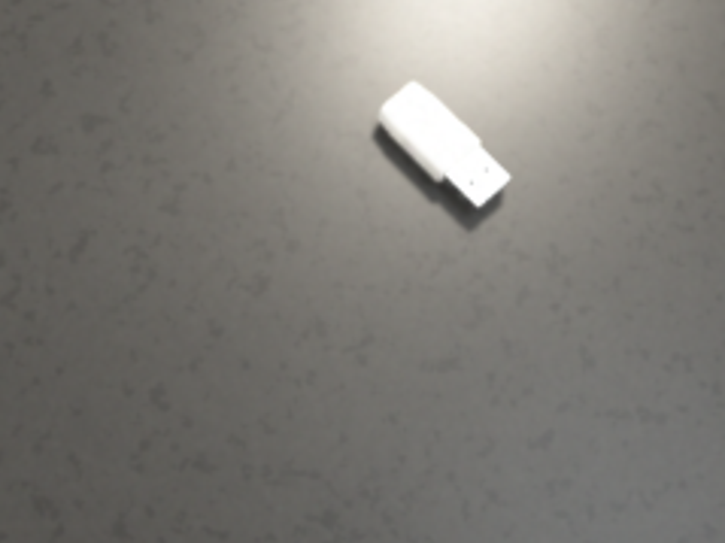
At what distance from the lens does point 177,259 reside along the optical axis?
307 mm

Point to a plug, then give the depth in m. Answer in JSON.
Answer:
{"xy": [441, 147], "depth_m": 0.317}

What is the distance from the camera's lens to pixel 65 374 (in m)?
0.293

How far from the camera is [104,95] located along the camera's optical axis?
321mm

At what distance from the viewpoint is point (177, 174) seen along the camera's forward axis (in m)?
0.315

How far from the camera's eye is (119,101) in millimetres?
321

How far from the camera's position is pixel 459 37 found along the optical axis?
1.110 ft

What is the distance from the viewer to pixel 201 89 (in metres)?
0.325

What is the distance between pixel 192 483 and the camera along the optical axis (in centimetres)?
28.7

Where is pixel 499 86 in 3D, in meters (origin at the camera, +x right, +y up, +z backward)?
(0.036, 0.050, -0.334)
